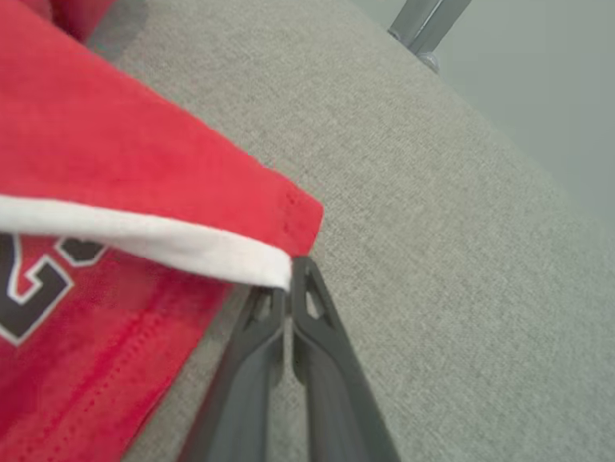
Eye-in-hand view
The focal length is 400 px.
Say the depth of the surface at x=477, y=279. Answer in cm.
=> 17
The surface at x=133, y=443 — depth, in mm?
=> 91
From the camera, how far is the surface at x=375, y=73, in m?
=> 0.23
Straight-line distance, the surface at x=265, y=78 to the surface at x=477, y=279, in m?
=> 0.13
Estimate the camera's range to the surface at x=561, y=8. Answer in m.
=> 0.48
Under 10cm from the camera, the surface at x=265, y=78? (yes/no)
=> no
